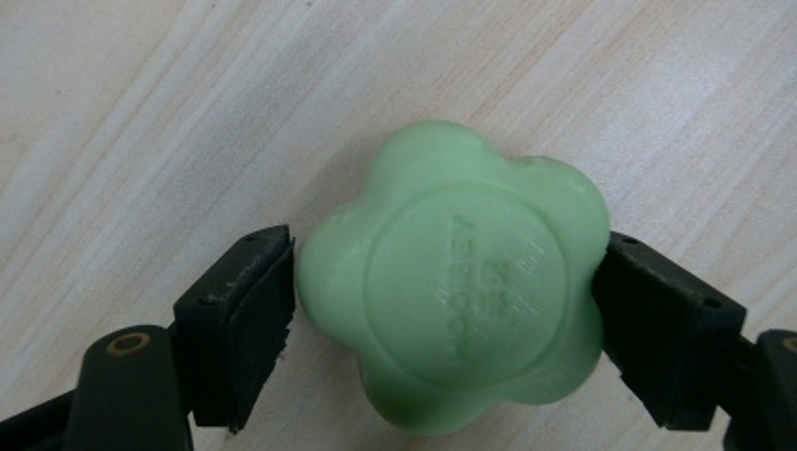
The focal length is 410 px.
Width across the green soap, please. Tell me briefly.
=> Roughly 54 mm.
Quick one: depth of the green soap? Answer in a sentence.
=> It's roughly 70 mm from the lens.
